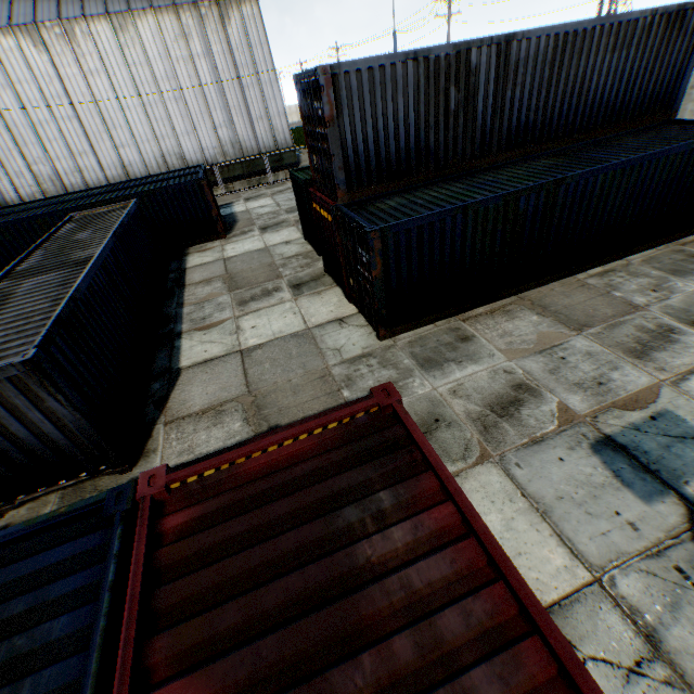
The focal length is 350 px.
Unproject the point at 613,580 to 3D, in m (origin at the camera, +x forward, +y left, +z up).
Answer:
(4.53, -3.48, -3.05)

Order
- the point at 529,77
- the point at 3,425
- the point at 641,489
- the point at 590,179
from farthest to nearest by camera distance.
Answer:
the point at 529,77 > the point at 590,179 > the point at 3,425 > the point at 641,489

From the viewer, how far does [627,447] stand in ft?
19.5

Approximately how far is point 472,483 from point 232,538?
4.38 m

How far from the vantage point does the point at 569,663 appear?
6.09 ft

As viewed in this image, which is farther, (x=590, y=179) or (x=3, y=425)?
(x=590, y=179)

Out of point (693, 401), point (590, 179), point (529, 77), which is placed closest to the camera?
point (693, 401)

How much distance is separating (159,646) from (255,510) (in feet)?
3.24

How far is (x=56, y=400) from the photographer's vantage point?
5789 mm

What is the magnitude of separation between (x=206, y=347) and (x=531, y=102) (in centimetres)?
1176

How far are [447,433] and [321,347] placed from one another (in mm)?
4189

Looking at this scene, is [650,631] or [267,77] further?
[267,77]

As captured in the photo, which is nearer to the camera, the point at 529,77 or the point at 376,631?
the point at 376,631

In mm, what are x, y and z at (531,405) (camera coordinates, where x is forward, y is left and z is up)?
(6949, -3703, -1162)

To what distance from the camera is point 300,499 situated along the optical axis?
9.66 ft

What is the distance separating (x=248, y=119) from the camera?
2725 centimetres

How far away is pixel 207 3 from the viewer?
79.6 ft

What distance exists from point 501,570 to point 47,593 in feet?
10.9

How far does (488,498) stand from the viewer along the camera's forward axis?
18.4 ft

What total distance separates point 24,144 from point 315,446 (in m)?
33.5

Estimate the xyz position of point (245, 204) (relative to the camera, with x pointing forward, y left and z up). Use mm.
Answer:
(23875, 6976, 9811)

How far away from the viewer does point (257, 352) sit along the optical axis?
9758mm

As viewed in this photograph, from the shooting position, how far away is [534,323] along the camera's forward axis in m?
8.98
